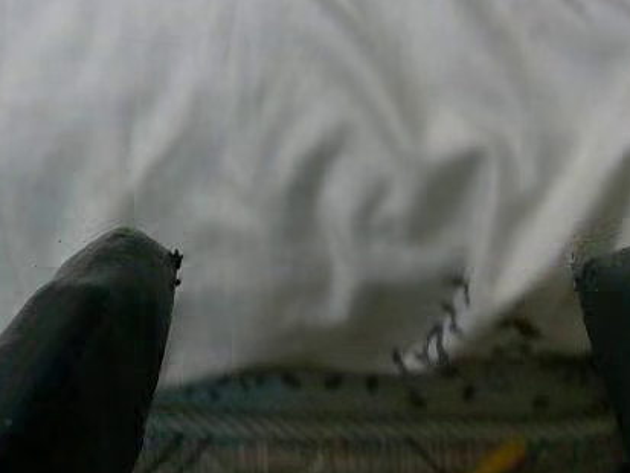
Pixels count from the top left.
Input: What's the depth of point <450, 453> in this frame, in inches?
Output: 10.7
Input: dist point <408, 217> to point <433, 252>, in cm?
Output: 1.3
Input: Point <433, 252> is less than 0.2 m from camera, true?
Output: Yes.
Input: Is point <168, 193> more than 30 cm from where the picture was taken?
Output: No.
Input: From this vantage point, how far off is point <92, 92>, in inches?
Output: 7.0
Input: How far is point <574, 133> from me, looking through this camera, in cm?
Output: 15.8
